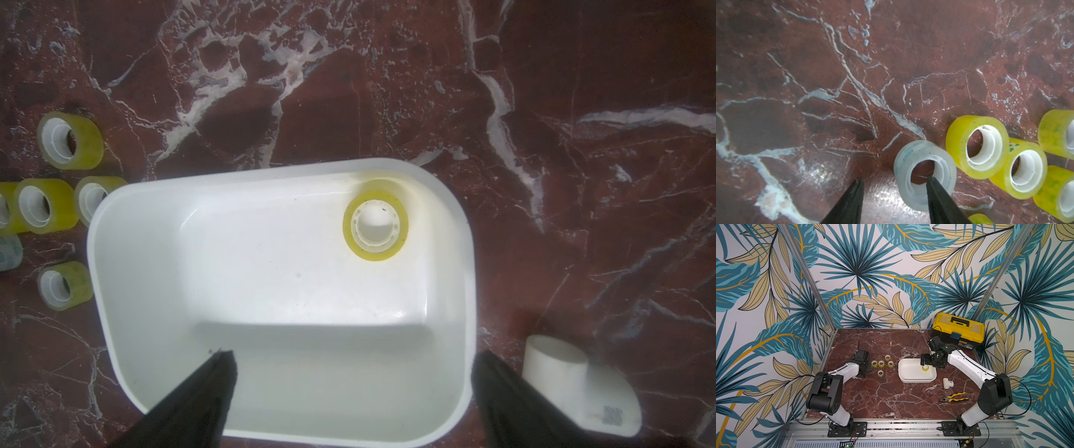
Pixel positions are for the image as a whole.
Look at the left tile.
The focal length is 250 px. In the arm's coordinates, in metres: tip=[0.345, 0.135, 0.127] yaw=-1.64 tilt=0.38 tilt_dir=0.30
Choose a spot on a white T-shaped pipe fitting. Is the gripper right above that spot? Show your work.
White T-shaped pipe fitting: at (561, 380)
Going straight down, the gripper lands at: (372, 272)
Offset right in the picture ≈ 0.127 m
Offset up in the picture ≈ -0.052 m
Picture right, in the arm's axes = (cos(yaw), sin(yaw)) = (cos(-1.64), sin(-1.64)) = (-0.069, -0.998)
Picture up, in the arm's axes = (-sin(yaw), cos(yaw)) = (0.998, -0.069)
Move = offset right · picture right + offset up · picture up = 0.127 · (-0.069, -0.998) + (-0.052) · (0.998, -0.069) = (-0.061, -0.123) m
Goal = tip + move = (0.345, 0.135) + (-0.061, -0.123) = (0.284, 0.012) m
Distance to move = √((-0.061)² + (-0.123)²) = 0.137 m
Lined up (within 0.02 m)? 0.137 ≥ 0.02, so no
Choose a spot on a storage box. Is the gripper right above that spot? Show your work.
Storage box: at (93, 248)
Going straight down, the gripper lands at: (372, 272)
Offset right in the picture ≈ -0.186 m
Offset up in the picture ≈ 0.023 m
Picture right, in the arm's axes = (cos(yaw), sin(yaw)) = (cos(-1.64), sin(-1.64)) = (-0.069, -0.998)
Picture up, in the arm's axes = (-sin(yaw), cos(yaw)) = (0.998, -0.069)
Move = offset right · picture right + offset up · picture up = -0.186 · (-0.069, -0.998) + 0.023 · (0.998, -0.069) = (0.036, 0.184) m
Goal = tip + move = (0.345, 0.135) + (0.036, 0.184) = (0.381, 0.319) m
Distance to move = √(0.036² + 0.184²) = 0.187 m
Lined up (within 0.02 m)? 0.187 ≥ 0.02, so no
